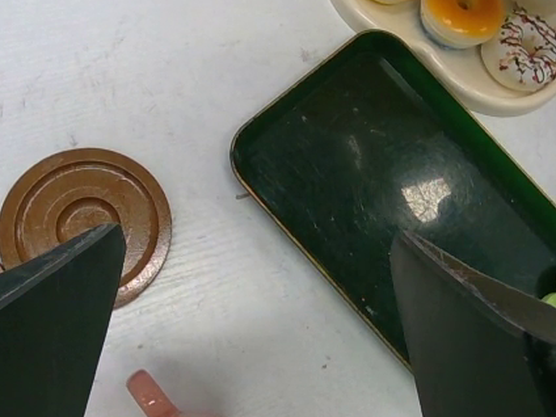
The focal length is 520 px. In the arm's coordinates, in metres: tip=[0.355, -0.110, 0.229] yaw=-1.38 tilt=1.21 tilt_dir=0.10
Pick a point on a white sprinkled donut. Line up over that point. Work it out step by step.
White sprinkled donut: pixel (525, 57)
Spot straight below the gripper: (194, 299)
Offset right in the picture ≈ 0.255 m
Offset up in the picture ≈ 0.199 m
Picture right, in the arm's axes = (cos(yaw), sin(yaw)) = (cos(-1.38), sin(-1.38)) = (0.190, -0.982)
Picture up, in the arm's axes = (-sin(yaw), cos(yaw)) = (0.982, 0.190)
Move = offset right × picture right + offset up × picture up = 0.255 × (0.190, -0.982) + 0.199 × (0.982, 0.190) = (0.244, -0.213) m
Goal = tip + move = (0.355, -0.110) + (0.244, -0.213) = (0.599, -0.323) m
Distance to move = √(0.244² + (-0.213)²) = 0.324 m
Lined up before the move (within 0.02 m)? 0.324 ≥ 0.02, so no
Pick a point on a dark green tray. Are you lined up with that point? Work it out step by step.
Dark green tray: pixel (367, 154)
Spot straight below the gripper: (194, 299)
Offset right in the picture ≈ 0.127 m
Offset up in the picture ≈ 0.115 m
Picture right, in the arm's axes = (cos(yaw), sin(yaw)) = (cos(-1.38), sin(-1.38)) = (0.190, -0.982)
Picture up, in the arm's axes = (-sin(yaw), cos(yaw)) = (0.982, 0.190)
Move = offset right × picture right + offset up × picture up = 0.127 × (0.190, -0.982) + 0.115 × (0.982, 0.190) = (0.137, -0.103) m
Goal = tip + move = (0.355, -0.110) + (0.137, -0.103) = (0.492, -0.213) m
Distance to move = √(0.137² + (-0.103)²) = 0.171 m
Lined up (within 0.02 m)? 0.171 ≥ 0.02, so no
